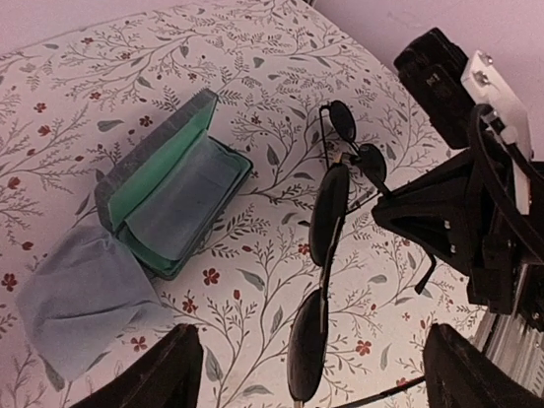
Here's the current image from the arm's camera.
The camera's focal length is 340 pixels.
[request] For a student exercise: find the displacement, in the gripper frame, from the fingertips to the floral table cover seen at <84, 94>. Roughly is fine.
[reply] left 286 mm, up 28 mm, forward 291 mm
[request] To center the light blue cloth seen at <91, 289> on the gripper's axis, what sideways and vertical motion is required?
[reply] left 193 mm, down 106 mm
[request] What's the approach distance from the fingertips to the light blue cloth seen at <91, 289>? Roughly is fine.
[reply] ~108 mm
